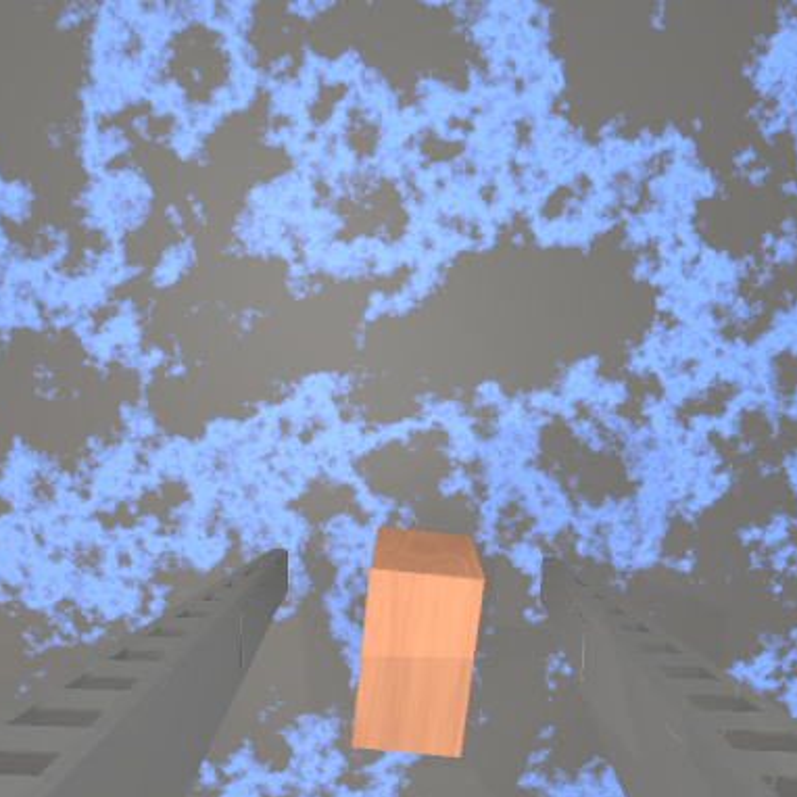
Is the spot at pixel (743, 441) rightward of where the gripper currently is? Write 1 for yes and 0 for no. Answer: 1
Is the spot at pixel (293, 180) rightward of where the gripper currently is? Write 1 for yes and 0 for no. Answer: 0
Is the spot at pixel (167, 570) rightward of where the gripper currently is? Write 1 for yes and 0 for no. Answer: 0
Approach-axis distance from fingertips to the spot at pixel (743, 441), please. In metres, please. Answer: 0.017 m.
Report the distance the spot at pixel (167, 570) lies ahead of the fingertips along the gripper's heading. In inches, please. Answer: 0.6 in.
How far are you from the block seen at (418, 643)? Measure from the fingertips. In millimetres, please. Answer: 20 mm.
